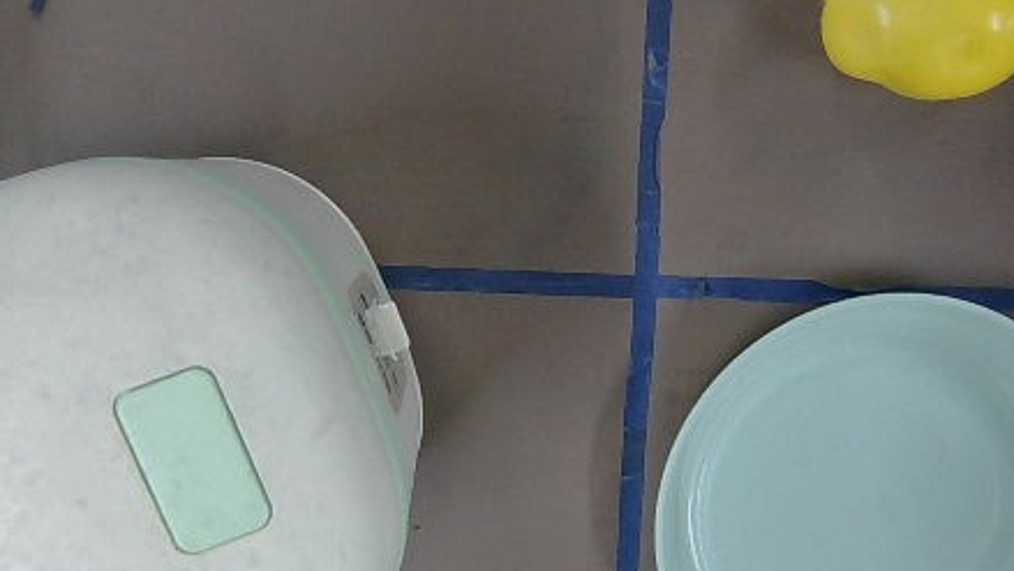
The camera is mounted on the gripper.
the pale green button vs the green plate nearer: The pale green button.
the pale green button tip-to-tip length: 4 centimetres.
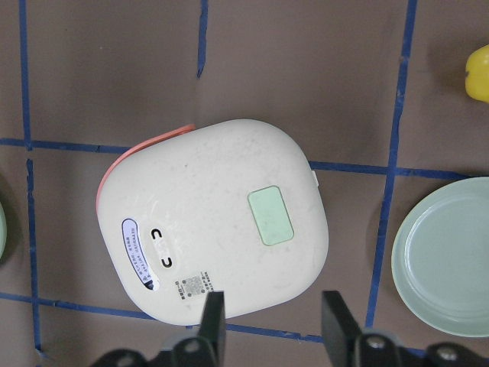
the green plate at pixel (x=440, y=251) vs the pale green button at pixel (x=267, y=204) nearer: The pale green button.
